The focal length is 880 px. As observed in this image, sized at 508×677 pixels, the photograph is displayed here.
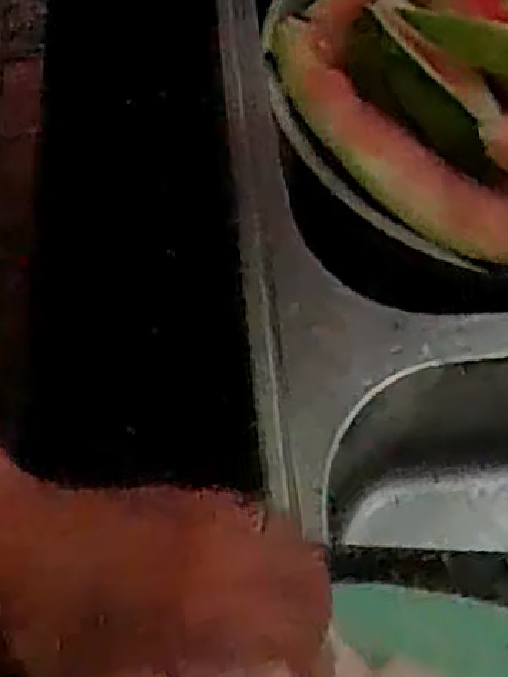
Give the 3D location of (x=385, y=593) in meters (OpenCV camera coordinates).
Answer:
(0.060, 0.114, 0.420)

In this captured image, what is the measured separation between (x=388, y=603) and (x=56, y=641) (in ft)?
0.54

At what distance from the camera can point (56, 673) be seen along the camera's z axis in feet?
1.04

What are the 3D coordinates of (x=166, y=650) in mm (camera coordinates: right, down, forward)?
(-30, 106, 321)

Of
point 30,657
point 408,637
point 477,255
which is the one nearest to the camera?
point 30,657

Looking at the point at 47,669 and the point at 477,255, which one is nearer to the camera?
the point at 47,669

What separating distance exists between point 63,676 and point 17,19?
18.72 inches

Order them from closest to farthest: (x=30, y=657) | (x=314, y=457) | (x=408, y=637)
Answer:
(x=30, y=657) < (x=408, y=637) < (x=314, y=457)

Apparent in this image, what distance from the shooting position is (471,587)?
42.7 centimetres

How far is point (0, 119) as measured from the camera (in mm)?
736

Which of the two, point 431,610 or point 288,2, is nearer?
point 431,610

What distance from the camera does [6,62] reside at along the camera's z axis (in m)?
0.67

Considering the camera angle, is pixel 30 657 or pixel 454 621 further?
pixel 454 621

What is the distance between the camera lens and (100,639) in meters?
0.32

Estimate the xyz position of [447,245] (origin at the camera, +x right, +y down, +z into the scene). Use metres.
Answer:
(0.136, -0.066, 0.612)

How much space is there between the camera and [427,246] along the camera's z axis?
610mm

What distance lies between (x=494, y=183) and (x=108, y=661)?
452mm

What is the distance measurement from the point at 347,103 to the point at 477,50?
4.17 inches

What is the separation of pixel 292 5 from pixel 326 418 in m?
0.38

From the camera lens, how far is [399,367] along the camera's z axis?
0.52 metres

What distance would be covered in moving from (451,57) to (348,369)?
273 mm

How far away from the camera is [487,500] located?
0.65 m

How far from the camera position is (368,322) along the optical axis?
20.92 inches
